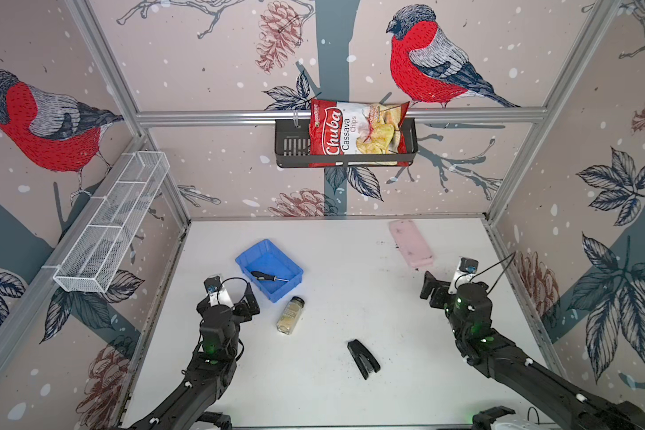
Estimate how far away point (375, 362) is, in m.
0.86
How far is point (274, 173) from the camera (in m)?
1.14
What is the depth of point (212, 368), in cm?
63.1
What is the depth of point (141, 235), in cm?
100.6
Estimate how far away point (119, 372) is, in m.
0.89
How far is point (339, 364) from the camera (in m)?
0.88
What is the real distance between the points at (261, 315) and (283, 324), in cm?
10.2
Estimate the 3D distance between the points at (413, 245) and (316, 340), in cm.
49.1
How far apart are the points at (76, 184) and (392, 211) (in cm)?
99.1
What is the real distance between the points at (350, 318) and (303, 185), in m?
0.51
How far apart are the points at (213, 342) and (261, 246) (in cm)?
48.9
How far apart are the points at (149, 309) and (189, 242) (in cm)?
27.8
